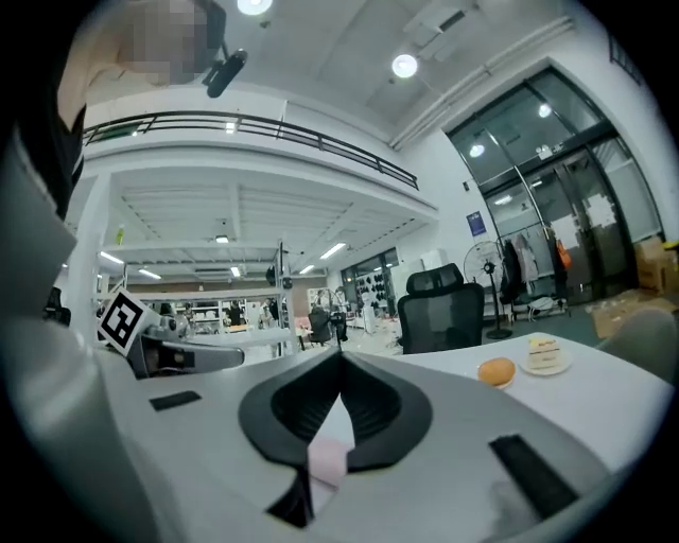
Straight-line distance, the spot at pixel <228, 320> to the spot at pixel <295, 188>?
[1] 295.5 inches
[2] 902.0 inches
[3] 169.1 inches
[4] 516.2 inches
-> 3
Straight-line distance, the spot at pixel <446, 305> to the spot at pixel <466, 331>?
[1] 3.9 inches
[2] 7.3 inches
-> 2
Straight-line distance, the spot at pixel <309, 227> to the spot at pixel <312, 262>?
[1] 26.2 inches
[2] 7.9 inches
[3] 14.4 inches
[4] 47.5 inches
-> 4
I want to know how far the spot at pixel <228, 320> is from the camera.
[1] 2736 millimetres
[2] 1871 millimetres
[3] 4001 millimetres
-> 3
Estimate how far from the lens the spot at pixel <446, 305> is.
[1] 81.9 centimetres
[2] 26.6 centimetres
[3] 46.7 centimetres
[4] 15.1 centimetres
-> 1
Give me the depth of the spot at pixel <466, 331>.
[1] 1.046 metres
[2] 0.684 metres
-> 2
